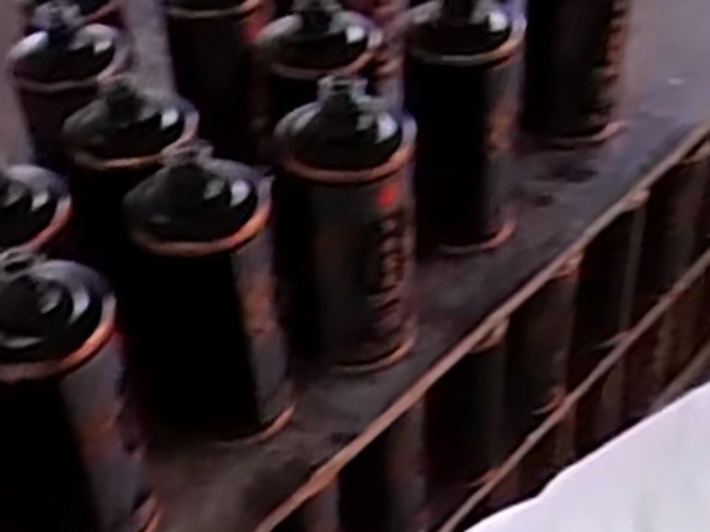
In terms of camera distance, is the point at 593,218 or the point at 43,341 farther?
the point at 593,218

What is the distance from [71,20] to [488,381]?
0.43m

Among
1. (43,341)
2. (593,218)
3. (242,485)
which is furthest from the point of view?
(593,218)

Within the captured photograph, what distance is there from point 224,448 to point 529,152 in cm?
36.6

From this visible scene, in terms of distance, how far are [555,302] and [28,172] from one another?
1.433ft

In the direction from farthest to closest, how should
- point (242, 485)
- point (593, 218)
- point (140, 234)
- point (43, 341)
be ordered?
1. point (593, 218)
2. point (242, 485)
3. point (140, 234)
4. point (43, 341)

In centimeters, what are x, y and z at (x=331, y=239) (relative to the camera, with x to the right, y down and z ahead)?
(-1.4, -1.5, 67.9)

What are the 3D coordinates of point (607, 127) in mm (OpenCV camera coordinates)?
(200, -110, 949)

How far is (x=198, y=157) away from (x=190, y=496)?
209 millimetres

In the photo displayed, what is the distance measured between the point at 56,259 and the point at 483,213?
13.45 inches

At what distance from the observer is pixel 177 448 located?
0.70 m

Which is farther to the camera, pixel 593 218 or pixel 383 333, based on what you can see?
pixel 593 218

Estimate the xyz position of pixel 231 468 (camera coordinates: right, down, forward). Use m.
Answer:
(-0.075, 0.124, 0.700)

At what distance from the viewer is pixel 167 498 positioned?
0.69m

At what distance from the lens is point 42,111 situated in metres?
0.77

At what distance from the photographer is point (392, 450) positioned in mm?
844

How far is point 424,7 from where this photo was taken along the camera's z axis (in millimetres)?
766

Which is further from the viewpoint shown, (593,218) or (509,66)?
(593,218)

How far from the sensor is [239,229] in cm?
61.8

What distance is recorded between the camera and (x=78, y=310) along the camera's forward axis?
1.870 ft

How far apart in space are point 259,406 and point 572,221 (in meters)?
0.30

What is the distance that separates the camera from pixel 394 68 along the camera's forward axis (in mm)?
728

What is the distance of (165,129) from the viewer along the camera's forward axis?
69.6 centimetres
